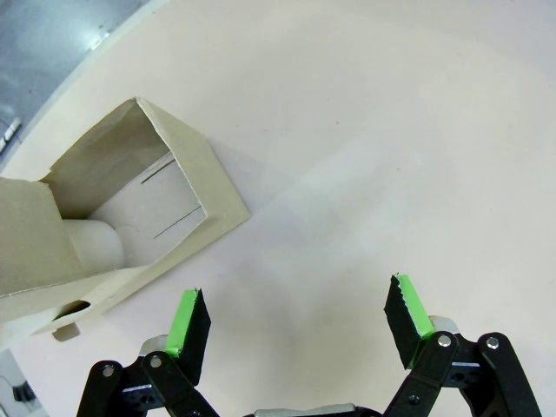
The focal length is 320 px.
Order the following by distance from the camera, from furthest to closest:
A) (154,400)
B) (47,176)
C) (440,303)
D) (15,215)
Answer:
(440,303) > (47,176) > (15,215) > (154,400)

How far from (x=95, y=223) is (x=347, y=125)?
0.228m

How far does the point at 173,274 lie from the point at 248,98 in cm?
15.8

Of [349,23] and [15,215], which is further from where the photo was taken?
[349,23]

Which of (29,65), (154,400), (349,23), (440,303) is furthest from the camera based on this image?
(29,65)

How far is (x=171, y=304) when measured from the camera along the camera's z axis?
247 millimetres

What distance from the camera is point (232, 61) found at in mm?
252

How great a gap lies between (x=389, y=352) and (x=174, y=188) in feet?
0.716

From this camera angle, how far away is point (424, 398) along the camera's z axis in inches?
2.57

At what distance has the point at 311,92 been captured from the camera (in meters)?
0.241

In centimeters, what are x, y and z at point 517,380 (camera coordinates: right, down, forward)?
(7.0, 4.9, 6.3)

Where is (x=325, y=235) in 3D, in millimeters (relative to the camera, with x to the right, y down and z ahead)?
(35, 17, 232)

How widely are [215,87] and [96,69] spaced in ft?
0.491

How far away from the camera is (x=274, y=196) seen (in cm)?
24.0

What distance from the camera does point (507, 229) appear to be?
21.1 centimetres

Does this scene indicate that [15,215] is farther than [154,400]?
Yes

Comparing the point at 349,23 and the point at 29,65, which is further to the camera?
the point at 29,65

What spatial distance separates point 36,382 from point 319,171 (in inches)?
16.39

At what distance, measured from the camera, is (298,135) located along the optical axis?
0.240 meters

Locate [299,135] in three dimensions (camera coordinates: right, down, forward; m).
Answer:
(0.017, -0.060, 0.240)

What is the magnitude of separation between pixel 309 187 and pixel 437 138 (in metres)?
0.111

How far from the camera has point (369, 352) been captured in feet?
0.727

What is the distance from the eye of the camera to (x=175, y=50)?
262mm
